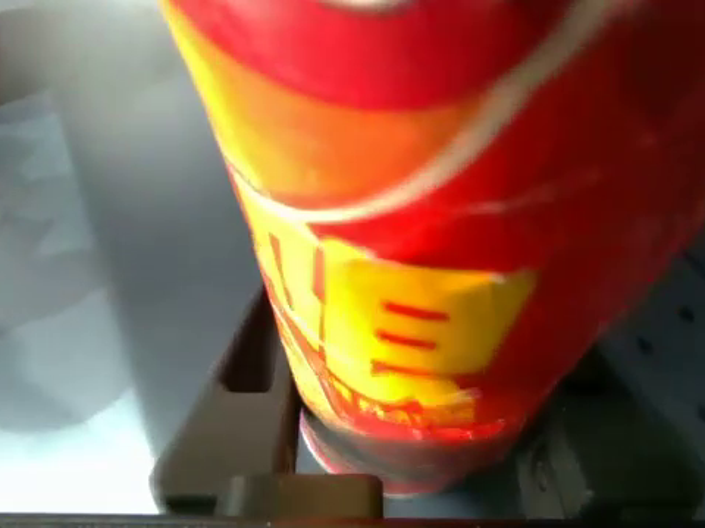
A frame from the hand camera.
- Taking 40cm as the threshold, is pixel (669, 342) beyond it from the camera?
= no
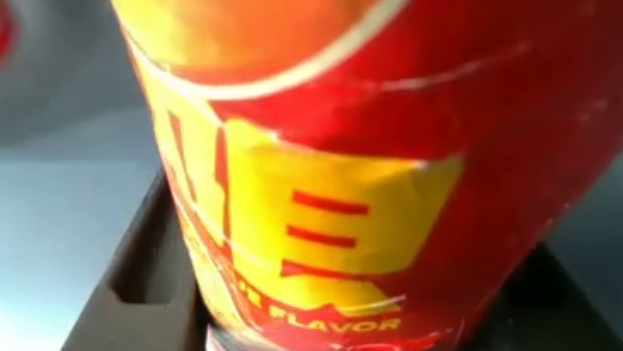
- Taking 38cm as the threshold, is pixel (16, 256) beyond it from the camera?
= no
